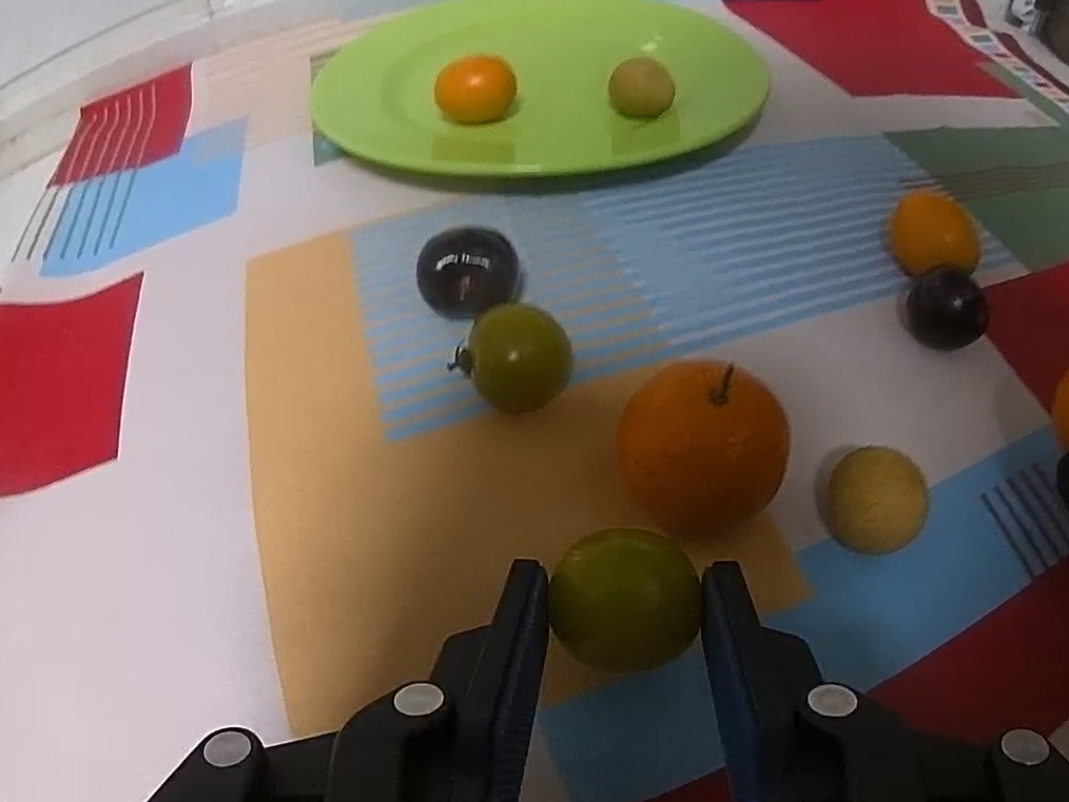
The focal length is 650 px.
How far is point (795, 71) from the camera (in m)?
0.321
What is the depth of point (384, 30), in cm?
29.1
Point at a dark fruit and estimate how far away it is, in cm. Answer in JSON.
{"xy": [945, 301], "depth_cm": 18.4}
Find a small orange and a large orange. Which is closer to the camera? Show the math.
Small orange: pixel (475, 86), depth ≈ 23.8 cm
Large orange: pixel (704, 434), depth ≈ 13.5 cm
Comparison: 13.5 < 23.8
Answer: large orange
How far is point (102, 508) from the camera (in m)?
0.145
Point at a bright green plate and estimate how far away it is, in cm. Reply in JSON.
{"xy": [564, 39], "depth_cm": 31.2}
